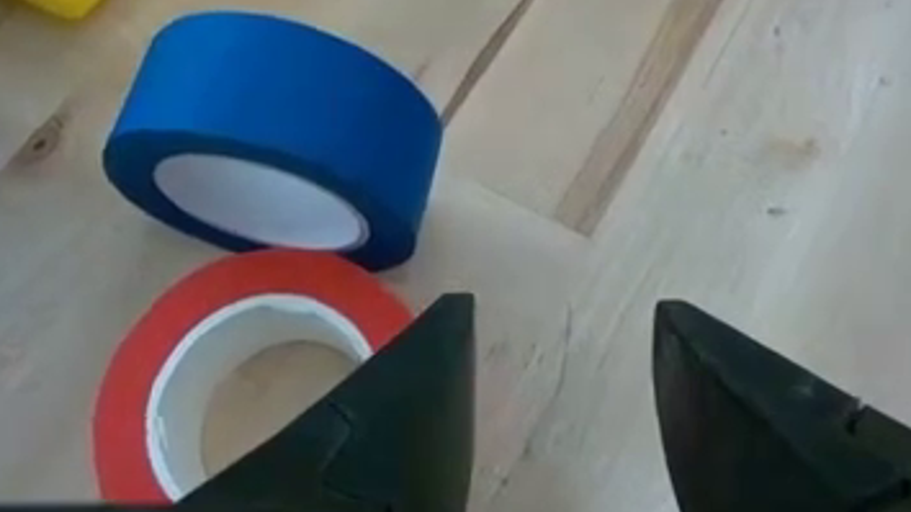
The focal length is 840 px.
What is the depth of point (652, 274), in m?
0.186
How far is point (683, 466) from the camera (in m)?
0.092
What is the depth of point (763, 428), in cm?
7.1
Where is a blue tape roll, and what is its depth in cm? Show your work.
Pixel: (271, 150)
Endpoints: (129, 91), (429, 191)
Size in pixels = √((429 − 129)² + (191 − 91)²) = 316 px
Real size ≈ 5.6 cm
Distance = focal length × real size / size in pixels = 840 × 5.6 / 316 = 14.9 cm
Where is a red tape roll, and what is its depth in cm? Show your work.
Pixel: (186, 348)
Endpoints: (93, 454), (349, 263)
Size in pixels = √((349 − 93)² + (454 − 263)²) = 319 px
Real size ≈ 5.6 cm
Distance = focal length × real size / size in pixels = 840 × 5.6 / 319 = 14.7 cm
